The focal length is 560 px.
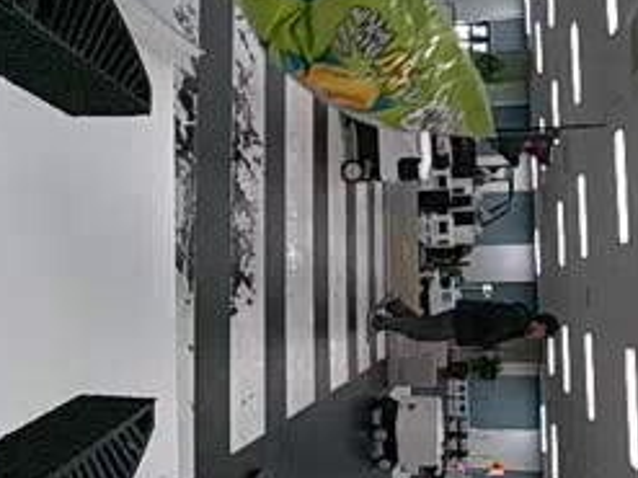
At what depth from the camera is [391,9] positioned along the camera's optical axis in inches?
11.27

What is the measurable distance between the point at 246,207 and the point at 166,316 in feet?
7.01

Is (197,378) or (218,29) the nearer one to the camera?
(197,378)

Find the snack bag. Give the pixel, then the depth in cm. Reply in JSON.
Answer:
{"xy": [383, 42], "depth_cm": 29.3}

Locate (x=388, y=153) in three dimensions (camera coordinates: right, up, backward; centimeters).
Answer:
(56.9, 68.7, -452.8)

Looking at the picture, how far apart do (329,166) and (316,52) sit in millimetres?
3991

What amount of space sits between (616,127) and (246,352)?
5.32 meters

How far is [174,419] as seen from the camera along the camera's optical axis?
2.196ft

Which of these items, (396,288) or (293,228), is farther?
(396,288)

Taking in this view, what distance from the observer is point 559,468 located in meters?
10.89

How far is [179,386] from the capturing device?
2.11 metres

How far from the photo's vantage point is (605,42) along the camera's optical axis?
6.48 m

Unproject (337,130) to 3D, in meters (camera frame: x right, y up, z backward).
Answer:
(0.153, 0.871, -4.543)

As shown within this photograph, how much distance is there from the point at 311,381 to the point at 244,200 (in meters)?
1.46

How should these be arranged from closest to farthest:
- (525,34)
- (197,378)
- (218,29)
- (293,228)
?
(197,378)
(218,29)
(293,228)
(525,34)

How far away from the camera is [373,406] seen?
219.01 inches

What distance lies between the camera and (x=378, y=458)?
18.937 ft

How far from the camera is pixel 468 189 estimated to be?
9908 millimetres
